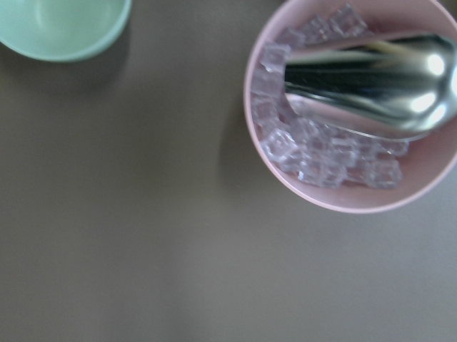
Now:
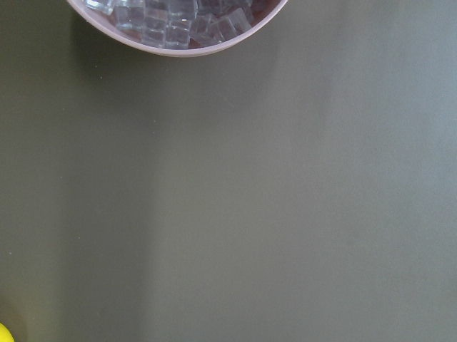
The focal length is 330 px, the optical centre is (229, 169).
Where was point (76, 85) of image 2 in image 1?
[220, 204]
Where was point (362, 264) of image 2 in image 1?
out of view
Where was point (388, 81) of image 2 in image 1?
out of view
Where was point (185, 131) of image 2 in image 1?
[314, 244]
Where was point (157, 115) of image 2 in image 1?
[290, 230]
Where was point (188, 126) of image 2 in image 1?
[317, 240]
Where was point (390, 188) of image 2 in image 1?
out of view
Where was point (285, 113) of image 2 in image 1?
[402, 228]
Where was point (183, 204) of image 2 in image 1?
[309, 310]
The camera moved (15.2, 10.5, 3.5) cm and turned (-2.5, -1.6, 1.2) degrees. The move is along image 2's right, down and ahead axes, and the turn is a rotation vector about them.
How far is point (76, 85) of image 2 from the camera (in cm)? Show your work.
Match in image 1: (220, 204)
Lens distortion: small
Corrected for the turn = (220, 204) rotated by (2.5, 1.6, -1.2) degrees = (230, 190)
Parallax in x = 230 − 76 = 154 px
Pixels from centre = 230 − 229 = 1 px
Depth = (focal length × move right − pixels from centre × move ahead) / parallax = (330 × 15.2 − 1 × 3.5) / 154 = (5016 − 3.5) / 154 = 5012.5 / 154 = 32.5 cm
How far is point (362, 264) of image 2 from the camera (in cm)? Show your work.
Match in image 1: out of view, so can't triangulate
Depth by eye ≈ 36.0 cm
